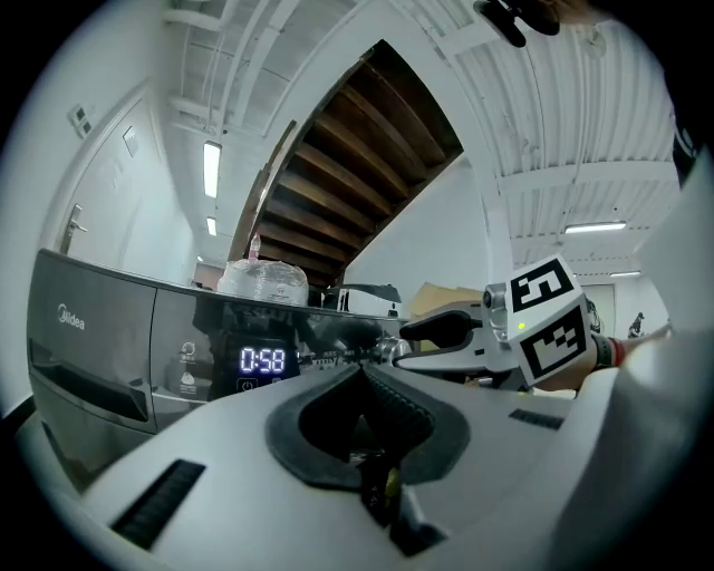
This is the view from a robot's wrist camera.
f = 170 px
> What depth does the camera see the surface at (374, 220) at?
About 189.6 centimeters.
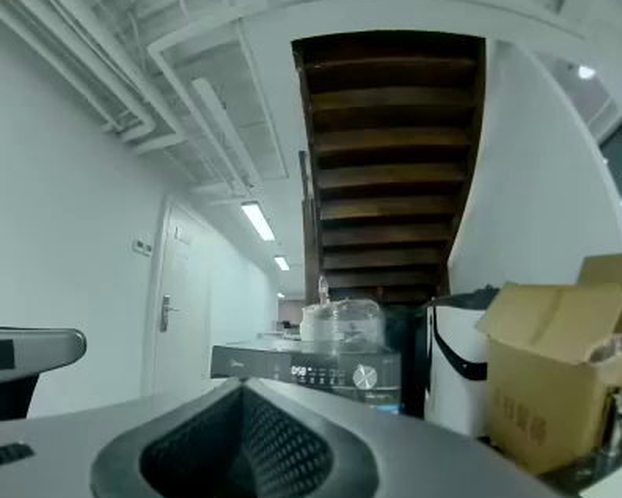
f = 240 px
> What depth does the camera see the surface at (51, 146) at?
About 76.7 centimeters.
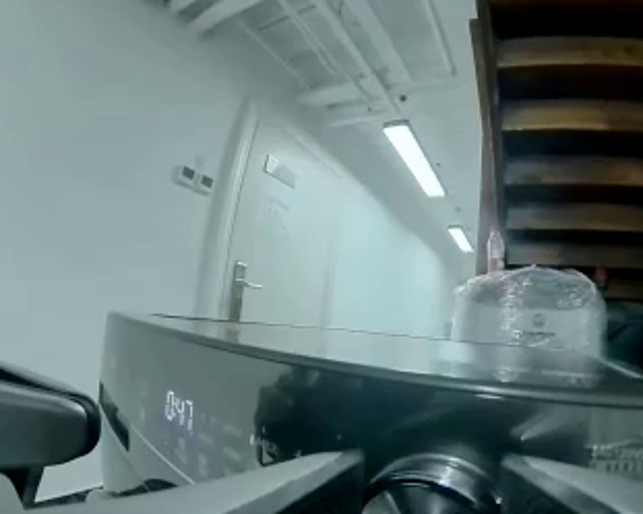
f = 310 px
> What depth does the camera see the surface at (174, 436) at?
About 19.8 centimeters.
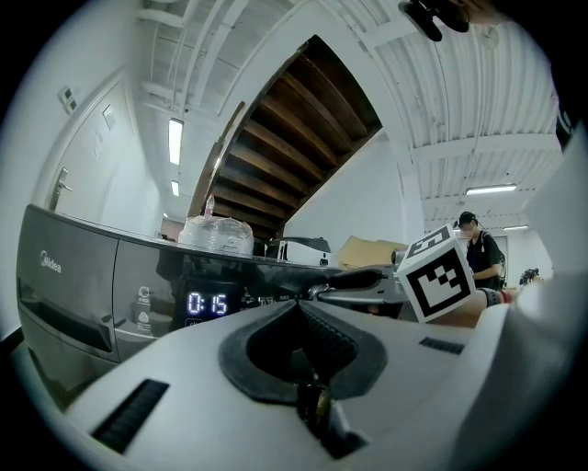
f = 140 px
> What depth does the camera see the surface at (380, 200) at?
About 132.4 centimeters.
